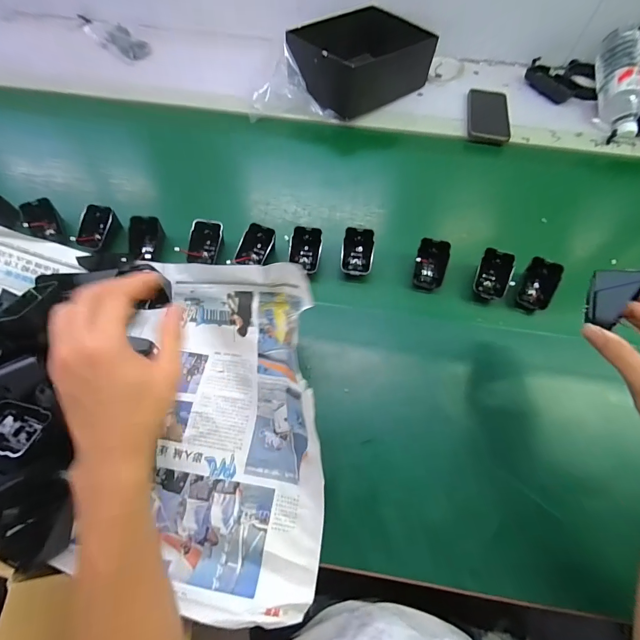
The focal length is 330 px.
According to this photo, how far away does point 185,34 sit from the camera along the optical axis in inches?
28.53

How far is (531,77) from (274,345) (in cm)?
81.6

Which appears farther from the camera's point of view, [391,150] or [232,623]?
[391,150]

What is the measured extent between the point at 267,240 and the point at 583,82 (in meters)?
0.77

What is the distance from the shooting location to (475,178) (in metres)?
0.68

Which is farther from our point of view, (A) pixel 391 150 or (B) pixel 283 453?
(A) pixel 391 150

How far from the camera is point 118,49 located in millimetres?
739

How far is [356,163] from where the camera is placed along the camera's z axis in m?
0.70

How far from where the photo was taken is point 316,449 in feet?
1.12

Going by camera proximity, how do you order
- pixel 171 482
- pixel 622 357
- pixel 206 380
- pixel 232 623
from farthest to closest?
pixel 206 380 > pixel 171 482 > pixel 232 623 > pixel 622 357

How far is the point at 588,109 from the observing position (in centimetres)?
66.3

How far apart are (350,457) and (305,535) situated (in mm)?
92

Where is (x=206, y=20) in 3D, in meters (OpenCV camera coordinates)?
(-0.243, -0.645, 0.710)

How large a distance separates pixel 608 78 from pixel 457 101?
10.60 inches

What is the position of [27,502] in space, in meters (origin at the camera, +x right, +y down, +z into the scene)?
(-0.271, 0.169, 0.306)

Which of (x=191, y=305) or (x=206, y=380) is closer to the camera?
(x=206, y=380)

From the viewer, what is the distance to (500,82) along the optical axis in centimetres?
71.9

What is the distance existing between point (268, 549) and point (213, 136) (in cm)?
77.9

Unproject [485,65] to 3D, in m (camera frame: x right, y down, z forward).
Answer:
(0.370, -0.569, 0.737)

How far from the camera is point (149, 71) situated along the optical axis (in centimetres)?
74.7

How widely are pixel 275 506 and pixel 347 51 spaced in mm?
795

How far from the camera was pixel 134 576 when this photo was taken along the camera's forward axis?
0.781ft

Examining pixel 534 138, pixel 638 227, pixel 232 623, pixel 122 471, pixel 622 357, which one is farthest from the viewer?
pixel 638 227
